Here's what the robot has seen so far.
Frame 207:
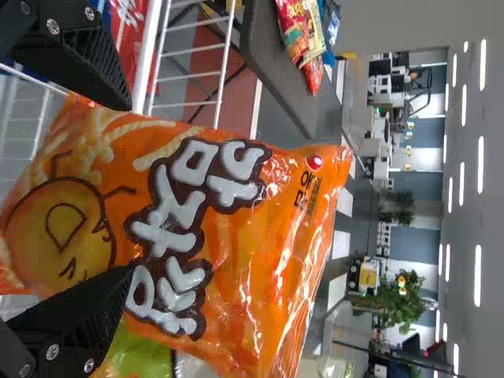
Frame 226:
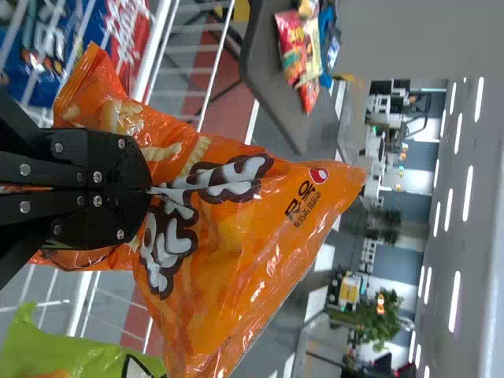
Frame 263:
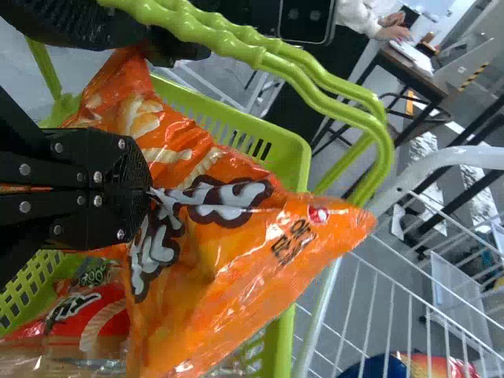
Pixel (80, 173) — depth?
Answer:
About 4.8 inches from the camera.
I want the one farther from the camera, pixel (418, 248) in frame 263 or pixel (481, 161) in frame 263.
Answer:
Probably pixel (418, 248) in frame 263.
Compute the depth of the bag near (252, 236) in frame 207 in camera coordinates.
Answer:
Somewhere near 6.8 inches.
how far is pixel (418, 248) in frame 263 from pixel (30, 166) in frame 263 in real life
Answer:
Somewhere around 94.0 inches.
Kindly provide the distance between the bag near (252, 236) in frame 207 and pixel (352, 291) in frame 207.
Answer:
It comes to 281.8 inches.
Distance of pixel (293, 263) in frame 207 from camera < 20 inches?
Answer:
Yes.
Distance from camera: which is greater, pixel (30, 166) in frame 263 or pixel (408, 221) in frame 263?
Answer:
pixel (408, 221) in frame 263
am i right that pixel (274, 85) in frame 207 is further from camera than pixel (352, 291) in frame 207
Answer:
No.
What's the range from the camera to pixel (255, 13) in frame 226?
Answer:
Depth: 37.3 inches.
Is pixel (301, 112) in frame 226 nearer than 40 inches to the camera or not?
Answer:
No.
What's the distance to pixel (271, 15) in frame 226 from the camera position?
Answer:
Pixel (271, 15) in frame 226 sits about 40.3 inches away.
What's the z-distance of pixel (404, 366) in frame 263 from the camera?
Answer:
Estimated at 13.3 inches.
